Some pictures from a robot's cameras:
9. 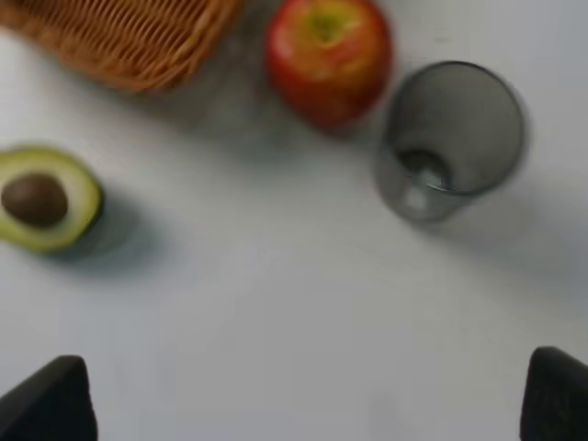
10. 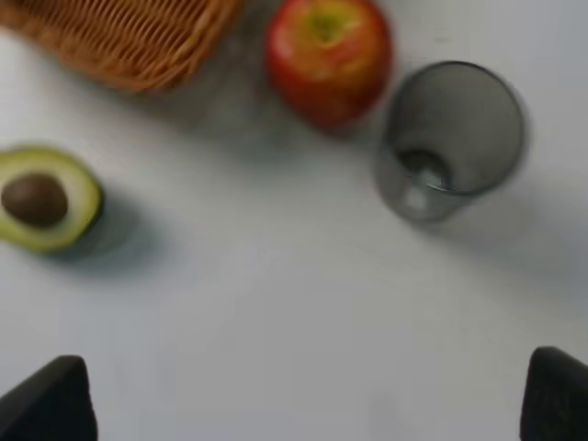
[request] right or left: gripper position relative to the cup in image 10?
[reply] left
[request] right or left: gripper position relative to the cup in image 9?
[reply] left
